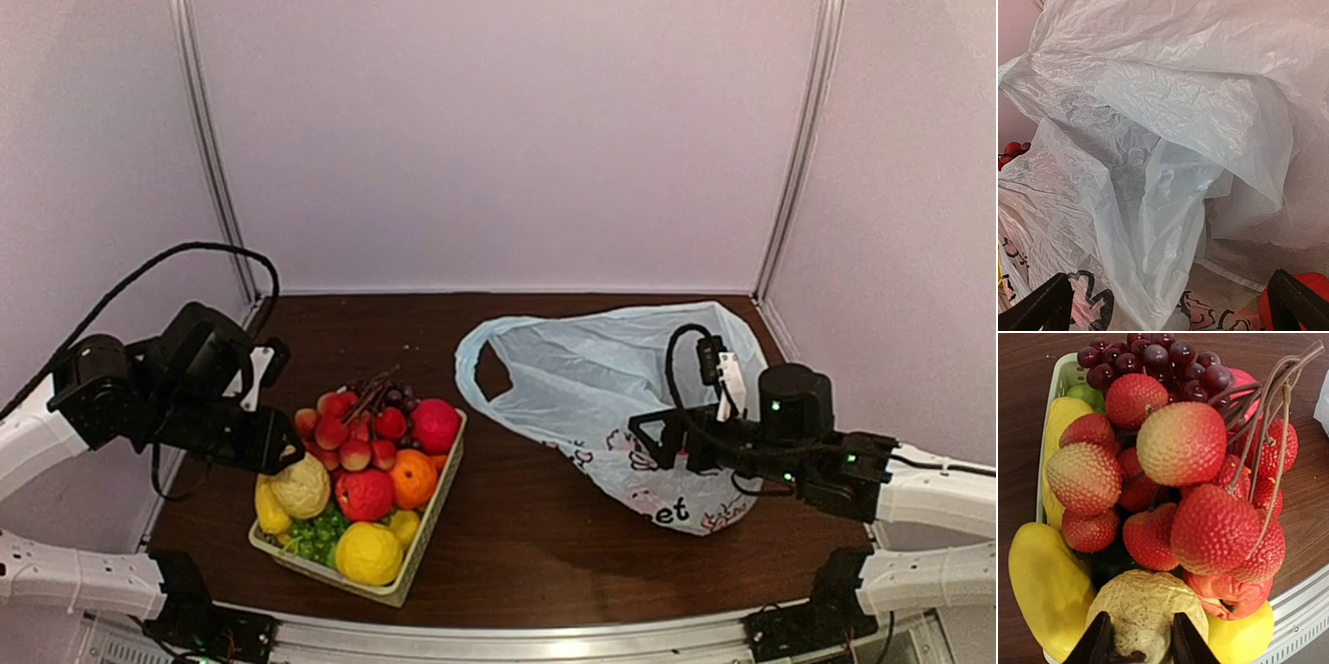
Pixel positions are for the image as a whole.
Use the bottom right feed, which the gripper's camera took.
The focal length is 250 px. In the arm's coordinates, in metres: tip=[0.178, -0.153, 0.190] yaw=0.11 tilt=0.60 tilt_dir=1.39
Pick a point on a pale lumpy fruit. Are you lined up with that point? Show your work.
Pale lumpy fruit: pixel (1145, 605)
Where the gripper would land, going straight down: (1142, 623)
Offset right in the picture ~ 0.001 m
Offset up in the picture ~ 0.008 m
Picture right, in the arm's axes = (cos(yaw), sin(yaw)) = (cos(0.11), sin(0.11)) = (0.994, 0.110)
Picture up, in the arm's axes = (-sin(yaw), cos(yaw)) = (-0.110, 0.994)
Move = offset right * picture right + offset up * picture up = 0.001 * (0.994, 0.110) + 0.008 * (-0.110, 0.994) = (0.000, 0.008) m
Target = tip + move = (0.178, -0.153) + (0.000, 0.008) = (0.178, -0.145) m
Distance to move = sqrt(0.000**2 + 0.008**2) = 0.008 m
Lined up (within 0.02 m)? 0.008 < 0.02, so yes
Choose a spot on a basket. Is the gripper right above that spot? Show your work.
Basket: pixel (1063, 372)
Where the gripper would land, going straight down: (1142, 623)
Offset right in the picture ~ -0.059 m
Offset up in the picture ~ 0.189 m
Picture right, in the arm's axes = (cos(yaw), sin(yaw)) = (cos(0.11), sin(0.11)) = (0.994, 0.110)
Picture up, in the arm's axes = (-sin(yaw), cos(yaw)) = (-0.110, 0.994)
Move = offset right * picture right + offset up * picture up = -0.059 * (0.994, 0.110) + 0.189 * (-0.110, 0.994) = (-0.079, 0.181) m
Target = tip + move = (0.178, -0.153) + (-0.079, 0.181) = (0.099, 0.028) m
Distance to move = sqrt((-0.079)**2 + 0.181**2) = 0.197 m
Lined up (within 0.02 m)? 0.197 >= 0.02, so no
